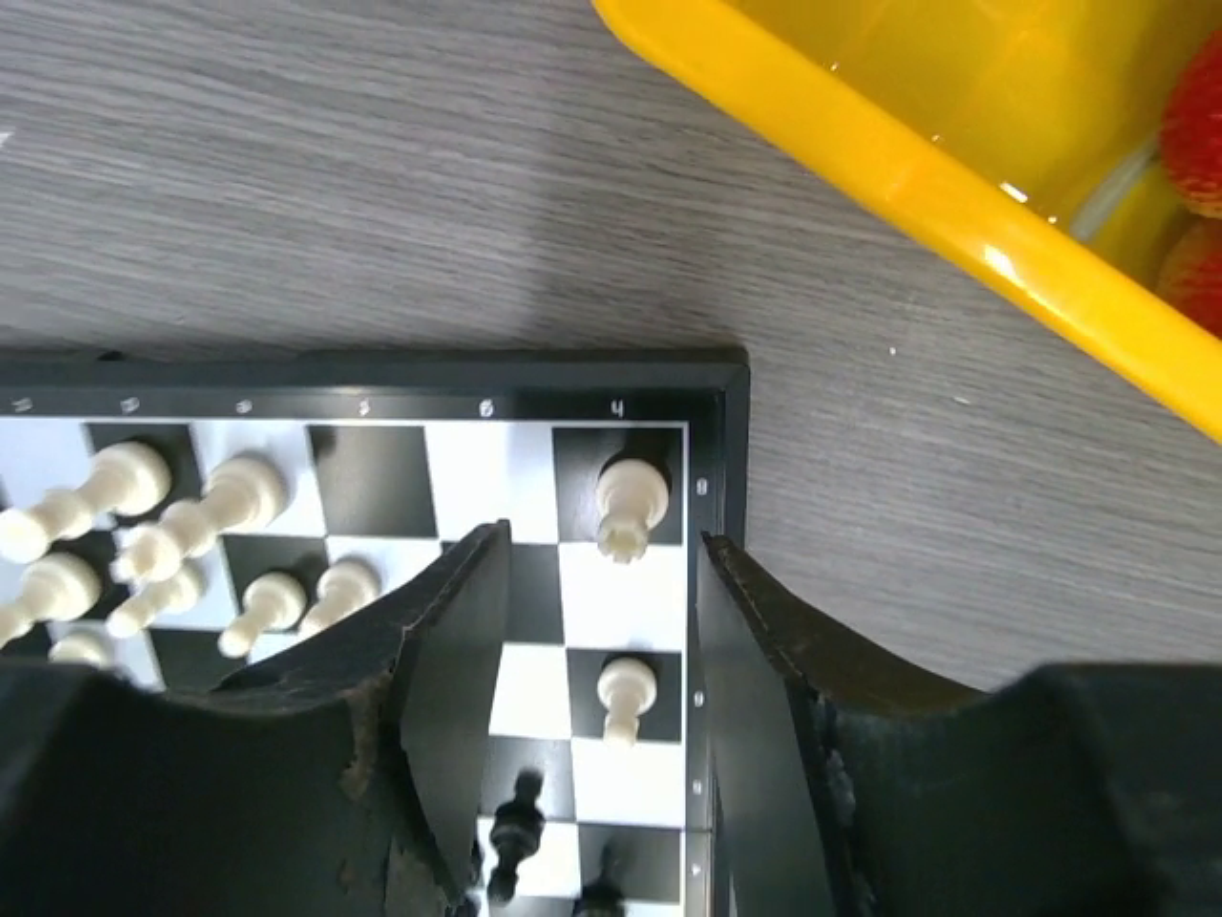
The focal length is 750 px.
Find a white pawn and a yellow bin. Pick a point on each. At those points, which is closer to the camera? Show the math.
White pawn: at (273, 600), depth ≈ 19.9 cm
Yellow bin: at (990, 125), depth ≈ 15.8 cm
Comparison: 15.8 < 19.9
Closer: yellow bin
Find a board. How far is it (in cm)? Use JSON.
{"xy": [401, 453], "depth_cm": 18.6}
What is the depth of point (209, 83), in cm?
17.5
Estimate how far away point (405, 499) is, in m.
0.19
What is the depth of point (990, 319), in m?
0.17
